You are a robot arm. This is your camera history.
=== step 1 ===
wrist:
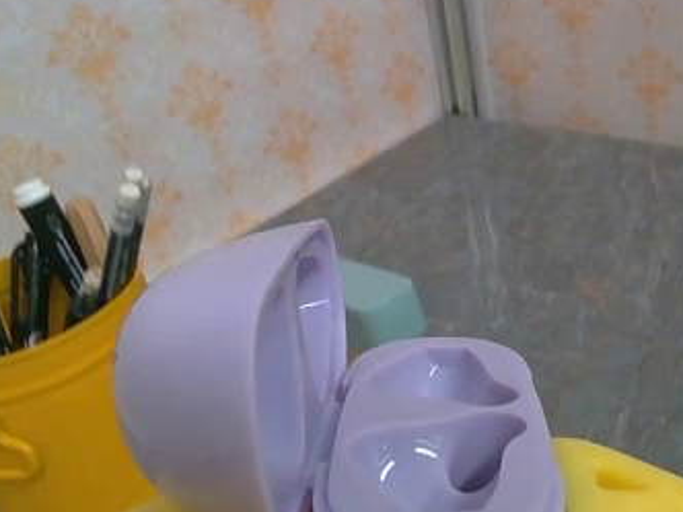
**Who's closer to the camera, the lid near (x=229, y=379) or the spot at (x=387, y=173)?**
The lid near (x=229, y=379).

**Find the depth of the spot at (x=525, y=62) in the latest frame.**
74.0 centimetres.

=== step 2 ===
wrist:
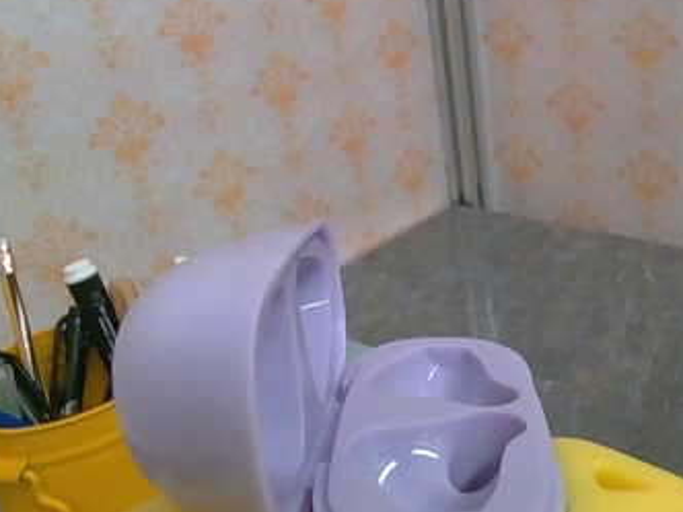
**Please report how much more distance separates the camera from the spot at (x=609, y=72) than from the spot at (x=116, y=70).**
11.6 centimetres.

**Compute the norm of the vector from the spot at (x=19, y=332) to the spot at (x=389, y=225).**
44.2 centimetres.

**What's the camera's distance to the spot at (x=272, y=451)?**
6.7 centimetres.

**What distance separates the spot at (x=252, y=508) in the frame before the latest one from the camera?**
6.4 centimetres.

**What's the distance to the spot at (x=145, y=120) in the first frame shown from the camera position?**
58.2 centimetres.

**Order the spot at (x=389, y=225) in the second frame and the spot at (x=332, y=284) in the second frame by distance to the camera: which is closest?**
The spot at (x=332, y=284) in the second frame.

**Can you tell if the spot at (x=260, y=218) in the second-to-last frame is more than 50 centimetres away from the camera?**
Yep.

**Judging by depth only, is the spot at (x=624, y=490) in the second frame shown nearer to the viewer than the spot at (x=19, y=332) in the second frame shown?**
Yep.

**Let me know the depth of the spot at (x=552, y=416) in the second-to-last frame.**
38.2 centimetres.

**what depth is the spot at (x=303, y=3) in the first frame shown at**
65.4 centimetres.

